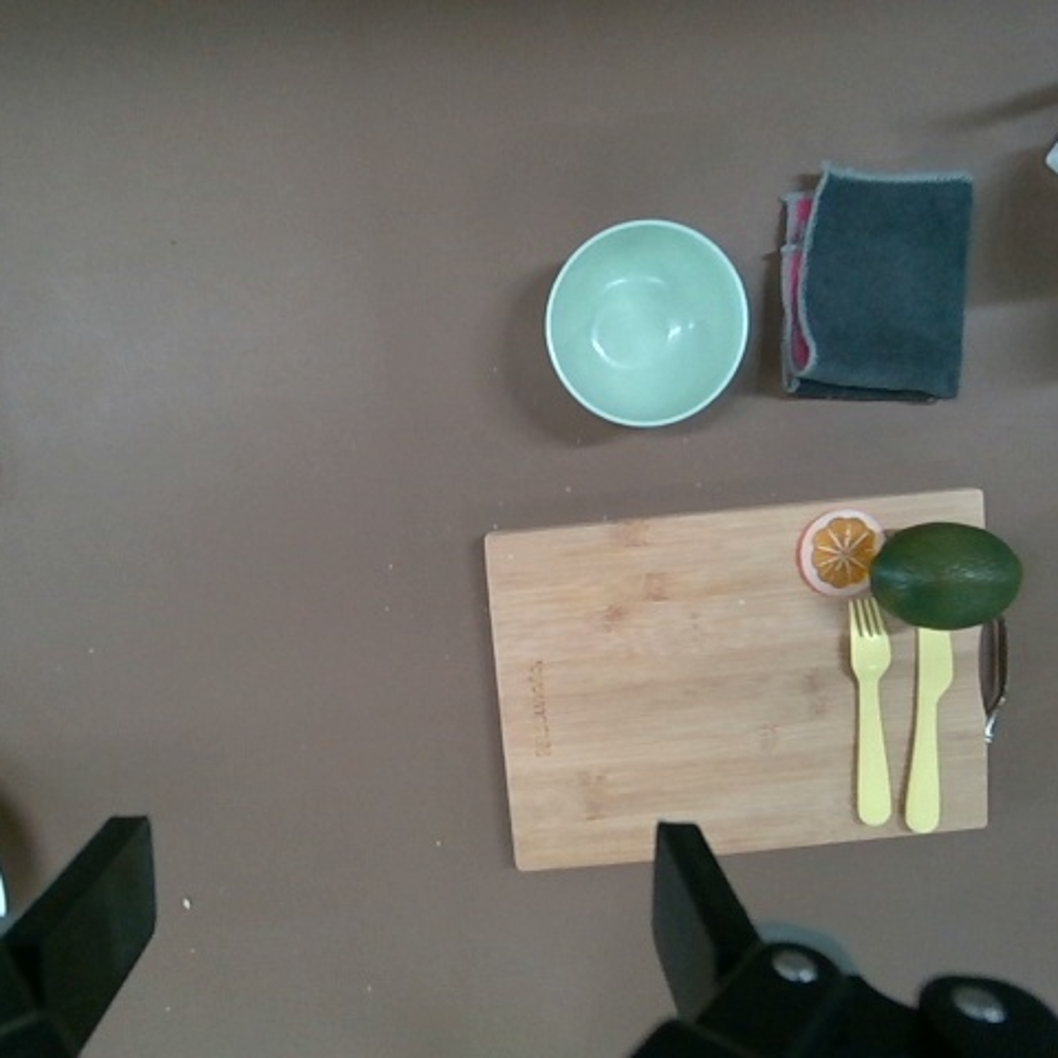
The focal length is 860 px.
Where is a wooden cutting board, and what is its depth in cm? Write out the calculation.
Location: (675, 684)
Opposite edges: (732, 512), (763, 847)
Size in the image = sqrt((763 - 732)**2 + (847 - 512)**2) = 336 px
Physical size ~ 23.6 cm
Depth = focal length * physical size / size in the image = 860 * 23.6 / 336 = 60.4 cm
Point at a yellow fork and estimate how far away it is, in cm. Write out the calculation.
Location: (867, 627)
Opposite edges: (868, 598), (876, 824)
Size in the image = sqrt((876 - 868)**2 + (824 - 598)**2) = 226 px
Physical size ~ 15.9 cm
Depth = focal length * physical size / size in the image = 860 * 15.9 / 226 = 60.5 cm
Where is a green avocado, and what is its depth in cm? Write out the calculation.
Location: (944, 574)
Opposite edges: (946, 523), (946, 629)
Size in the image = 629 - 523 = 106 px
Physical size ~ 6.4 cm
Depth = focal length * physical size / size in the image = 860 * 6.4 / 106 = 51.9 cm
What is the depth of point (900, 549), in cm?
52.2
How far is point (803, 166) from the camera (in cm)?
54.1
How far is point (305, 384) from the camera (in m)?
0.562
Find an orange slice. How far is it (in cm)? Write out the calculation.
Location: (843, 541)
Opposite edges: (822, 593), (853, 511)
Size in the image = sqrt((853 - 822)**2 + (593 - 511)**2) = 88 px
Physical size ~ 5.7 cm
Depth = focal length * physical size / size in the image = 860 * 5.7 / 88 = 55.7 cm
